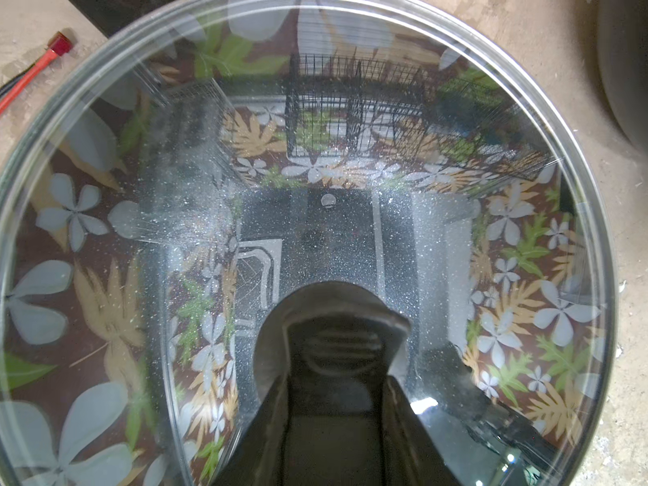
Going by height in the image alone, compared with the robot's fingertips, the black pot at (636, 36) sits higher.
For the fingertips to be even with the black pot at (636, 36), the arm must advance 132 mm.
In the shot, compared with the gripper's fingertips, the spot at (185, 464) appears lower.
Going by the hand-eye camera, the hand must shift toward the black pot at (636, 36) up.
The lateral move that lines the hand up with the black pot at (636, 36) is 177 mm to the right.
